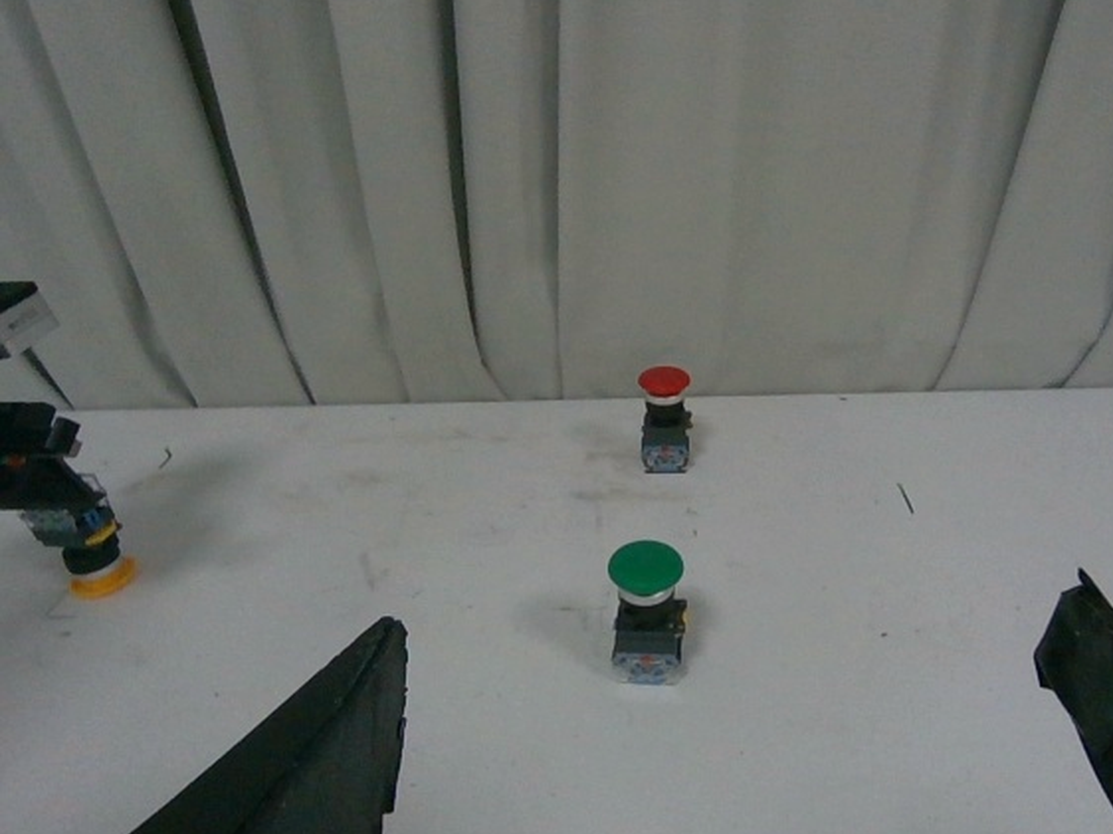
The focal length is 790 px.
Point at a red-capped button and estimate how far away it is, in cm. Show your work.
Pixel: (662, 383)
Edge pixels: (638, 382), (690, 382)
Size in the image = 690 - 638 = 52 px
Physical size: about 3.7 cm
Depth = focal length * physical size / size in the image = 790 * 3.7 / 52 = 56.2 cm
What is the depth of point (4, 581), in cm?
51.9
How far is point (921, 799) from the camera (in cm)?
36.5
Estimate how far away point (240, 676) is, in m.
0.44
